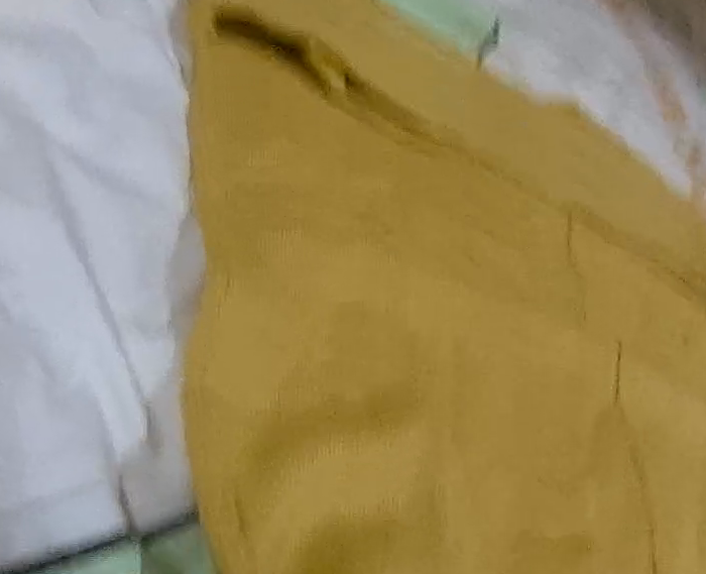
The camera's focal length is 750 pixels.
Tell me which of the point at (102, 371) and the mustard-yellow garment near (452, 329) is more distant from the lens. the mustard-yellow garment near (452, 329)
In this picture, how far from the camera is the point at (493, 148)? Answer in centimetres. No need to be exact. 39 centimetres
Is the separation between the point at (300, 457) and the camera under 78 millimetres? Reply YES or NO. NO
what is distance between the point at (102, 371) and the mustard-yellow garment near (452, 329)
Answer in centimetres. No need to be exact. 13 centimetres
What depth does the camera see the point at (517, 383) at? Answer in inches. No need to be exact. 11 inches
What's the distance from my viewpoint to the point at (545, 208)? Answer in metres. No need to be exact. 0.38 metres
